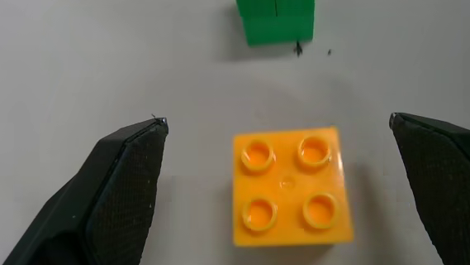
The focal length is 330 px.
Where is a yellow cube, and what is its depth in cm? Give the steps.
Location: (290, 200)
Edges: (285, 132), (294, 244)
Size in pixels = √((294 − 285)² + (244 − 132)²) = 112 px
Real size ≈ 3.1 cm
Distance from the camera = focal length × real size / size in pixels = 330 × 3.1 / 112 = 9.1 cm
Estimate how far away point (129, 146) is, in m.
0.07
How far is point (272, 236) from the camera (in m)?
0.09
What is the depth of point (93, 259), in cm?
5.9
